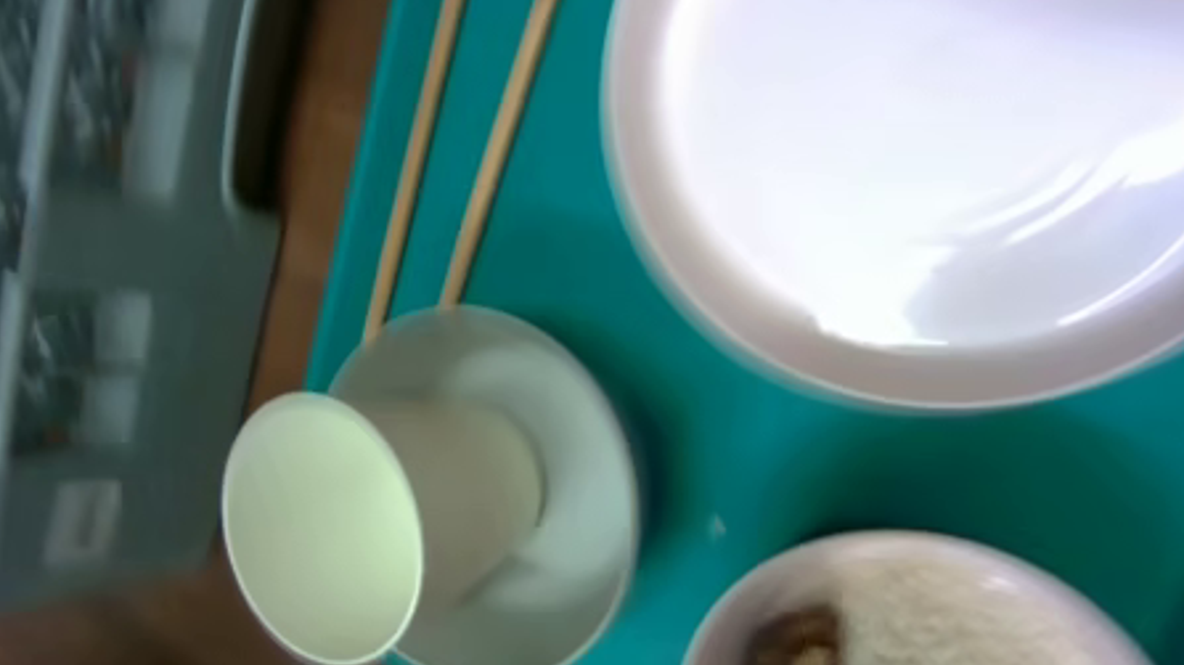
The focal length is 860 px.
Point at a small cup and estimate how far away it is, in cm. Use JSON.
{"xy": [382, 491], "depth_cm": 23.4}
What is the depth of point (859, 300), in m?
0.250
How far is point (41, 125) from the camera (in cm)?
26.4
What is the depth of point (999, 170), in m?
0.230
